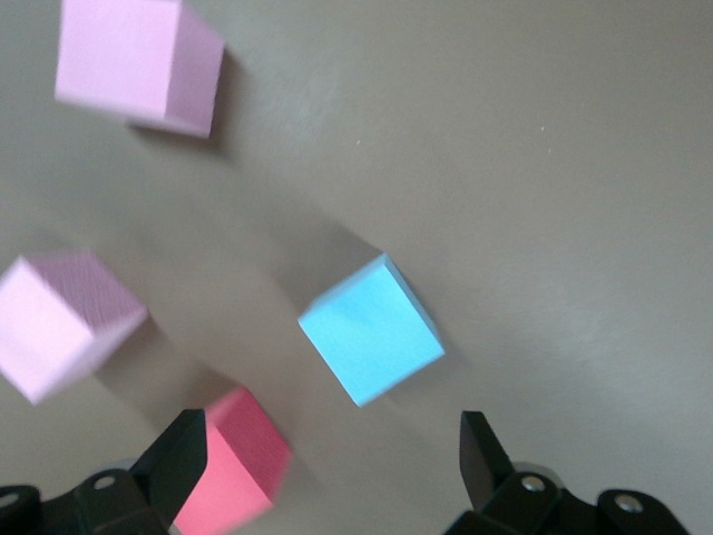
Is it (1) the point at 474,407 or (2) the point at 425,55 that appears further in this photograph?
(1) the point at 474,407

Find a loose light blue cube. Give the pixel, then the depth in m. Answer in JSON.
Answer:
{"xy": [371, 330], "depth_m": 0.239}

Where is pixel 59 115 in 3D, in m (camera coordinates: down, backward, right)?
(-0.108, -0.295, -0.207)

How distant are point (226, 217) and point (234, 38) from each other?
0.117 meters

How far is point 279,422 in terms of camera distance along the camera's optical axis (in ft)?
1.037

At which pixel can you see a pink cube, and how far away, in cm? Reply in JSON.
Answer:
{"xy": [139, 62], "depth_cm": 22.9}

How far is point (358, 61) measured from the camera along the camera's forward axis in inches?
10.94

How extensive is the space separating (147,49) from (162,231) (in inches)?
4.68

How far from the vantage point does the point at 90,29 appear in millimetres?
228

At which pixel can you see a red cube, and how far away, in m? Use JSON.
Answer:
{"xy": [230, 464], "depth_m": 0.257}

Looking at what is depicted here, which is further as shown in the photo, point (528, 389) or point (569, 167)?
point (528, 389)

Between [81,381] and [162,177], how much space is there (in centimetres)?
16.6

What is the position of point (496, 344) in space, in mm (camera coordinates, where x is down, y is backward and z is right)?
(50, -298, 94)

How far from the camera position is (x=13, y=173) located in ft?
0.992

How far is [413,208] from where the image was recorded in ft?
0.947

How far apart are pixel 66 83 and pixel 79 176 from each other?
0.084 m

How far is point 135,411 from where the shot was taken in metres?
0.322

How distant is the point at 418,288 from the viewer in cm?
29.6

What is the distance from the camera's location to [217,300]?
0.306 meters
